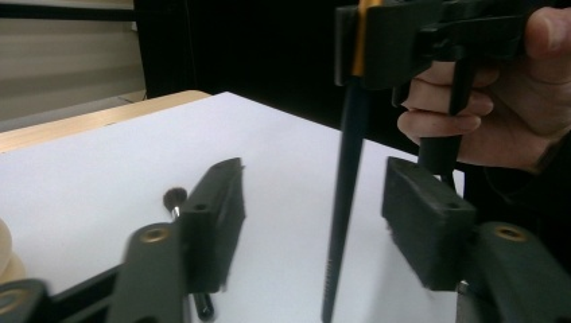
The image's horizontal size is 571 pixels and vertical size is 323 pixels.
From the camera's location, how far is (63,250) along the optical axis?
0.241 m

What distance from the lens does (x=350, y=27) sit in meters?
0.084

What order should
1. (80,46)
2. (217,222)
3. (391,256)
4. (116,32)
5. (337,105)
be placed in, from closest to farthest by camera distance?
(217,222), (391,256), (337,105), (80,46), (116,32)

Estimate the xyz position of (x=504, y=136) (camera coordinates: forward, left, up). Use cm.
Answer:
(21.4, -16.1, 1.9)

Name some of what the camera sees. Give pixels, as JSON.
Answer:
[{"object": "dark handle", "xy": [344, 202]}]

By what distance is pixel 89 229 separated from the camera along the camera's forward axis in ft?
0.869

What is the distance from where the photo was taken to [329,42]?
3.240 feet

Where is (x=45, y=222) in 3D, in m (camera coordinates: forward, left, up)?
(0.263, 0.219, -0.055)

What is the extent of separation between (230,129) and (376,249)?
0.305 metres

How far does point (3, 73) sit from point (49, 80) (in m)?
0.159

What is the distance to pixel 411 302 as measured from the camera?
9.83 inches

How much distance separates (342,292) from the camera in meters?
0.248

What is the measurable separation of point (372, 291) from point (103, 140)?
1.268 ft

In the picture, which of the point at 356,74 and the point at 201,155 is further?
the point at 201,155

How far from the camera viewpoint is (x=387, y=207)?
0.327 feet

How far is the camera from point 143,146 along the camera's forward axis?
0.406 m

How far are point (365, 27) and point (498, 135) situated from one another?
19.2 cm

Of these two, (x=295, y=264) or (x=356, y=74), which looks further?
(x=295, y=264)
